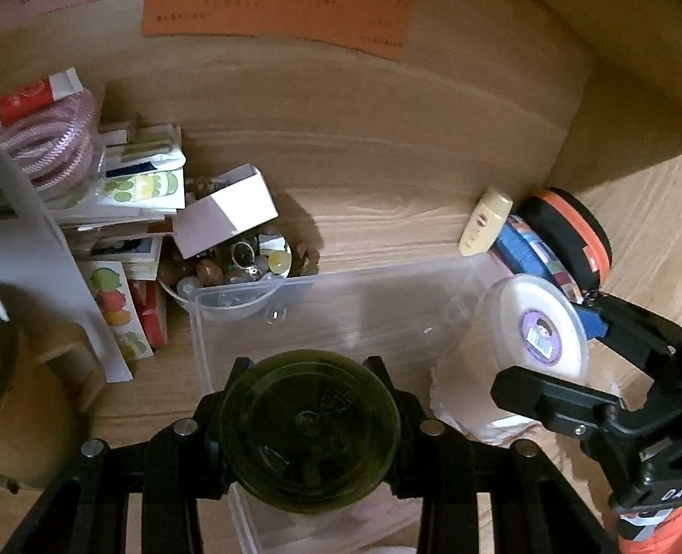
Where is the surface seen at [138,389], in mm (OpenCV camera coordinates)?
(-144, 81, 190)

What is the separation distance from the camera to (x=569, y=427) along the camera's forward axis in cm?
8.3

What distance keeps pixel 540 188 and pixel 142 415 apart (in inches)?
21.93

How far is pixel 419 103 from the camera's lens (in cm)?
26.6

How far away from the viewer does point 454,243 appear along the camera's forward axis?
1.391 feet

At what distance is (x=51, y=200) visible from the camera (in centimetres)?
11.0

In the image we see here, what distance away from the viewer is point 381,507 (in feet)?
0.578

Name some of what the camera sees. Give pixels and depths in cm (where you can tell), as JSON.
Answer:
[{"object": "pink coil", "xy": [63, 139], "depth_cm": 10.5}, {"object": "clear plastic bin", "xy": [337, 296]}, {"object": "tub", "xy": [537, 333]}, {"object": "dark green glass jar", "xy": [311, 449]}, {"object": "white box", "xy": [227, 212], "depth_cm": 19.6}]

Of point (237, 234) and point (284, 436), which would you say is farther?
point (237, 234)

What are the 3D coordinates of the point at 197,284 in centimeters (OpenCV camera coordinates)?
(-9.6, 0.5, 20.2)

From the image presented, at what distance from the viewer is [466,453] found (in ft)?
0.215

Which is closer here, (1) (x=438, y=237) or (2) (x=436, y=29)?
(2) (x=436, y=29)

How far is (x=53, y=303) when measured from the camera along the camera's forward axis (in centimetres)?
12.1

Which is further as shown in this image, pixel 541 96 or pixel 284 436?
pixel 541 96

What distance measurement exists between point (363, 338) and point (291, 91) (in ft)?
0.692

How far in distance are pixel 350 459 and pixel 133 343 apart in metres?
0.189

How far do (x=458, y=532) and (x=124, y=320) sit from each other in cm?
19.8

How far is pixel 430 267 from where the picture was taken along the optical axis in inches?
10.06
